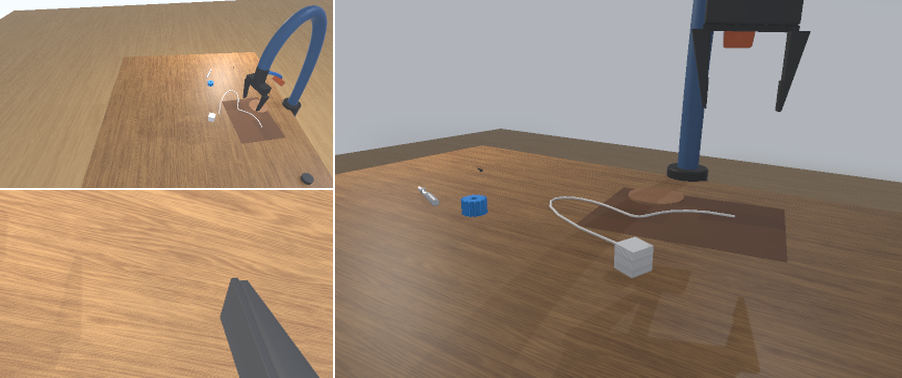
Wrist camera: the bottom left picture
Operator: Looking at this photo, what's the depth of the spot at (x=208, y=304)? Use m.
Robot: It's roughly 0.434 metres from the lens.
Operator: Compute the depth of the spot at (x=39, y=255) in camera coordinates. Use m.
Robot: I'd estimate 0.356 metres.
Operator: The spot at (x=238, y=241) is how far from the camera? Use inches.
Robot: About 15.0 inches from the camera.
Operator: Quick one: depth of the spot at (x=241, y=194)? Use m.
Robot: That's 0.346 metres.
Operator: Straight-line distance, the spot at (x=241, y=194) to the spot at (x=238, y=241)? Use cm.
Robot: I get 4.7 centimetres.
